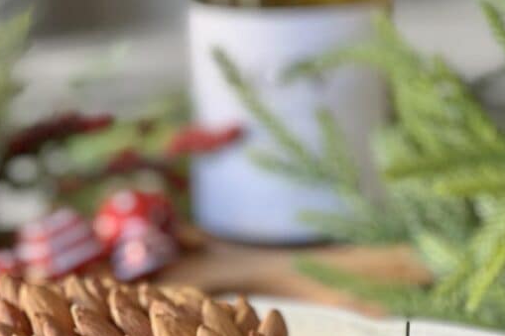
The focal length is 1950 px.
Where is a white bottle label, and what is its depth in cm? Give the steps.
Position in the image: (296, 103)
Opposite edges: (247, 239), (300, 7)
Apparent size = sqrt((300 - 247)^2 + (239 - 7)^2) = 238 px
Actual size ≈ 10.2 cm
Distance from the camera = focal length * actual size / apparent size = 1950 * 10.2 / 238 = 83.6 cm
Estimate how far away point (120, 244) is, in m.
0.802
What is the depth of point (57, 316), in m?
0.548
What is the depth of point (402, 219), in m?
0.719
